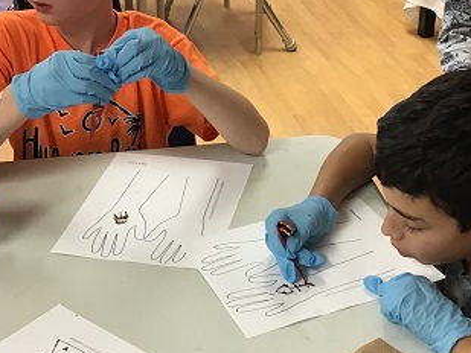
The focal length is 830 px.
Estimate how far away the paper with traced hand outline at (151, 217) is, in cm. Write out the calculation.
Endpoints: (52, 251), (251, 166)
Actual size ≈ 32.2 cm
Size in pixels = √((251 - 52)² + (251 - 166)²) = 216 px
Depth = focal length × actual size / size in pixels = 830 × 32.2 / 216 = 123.7 cm
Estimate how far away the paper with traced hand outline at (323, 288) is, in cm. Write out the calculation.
Endpoints: (237, 326), (430, 266)
Actual size ≈ 27.0 cm
Size in pixels = √((430 - 237)² + (326 - 266)²) = 202 px
Depth = focal length × actual size / size in pixels = 830 × 27.0 / 202 = 110.9 cm
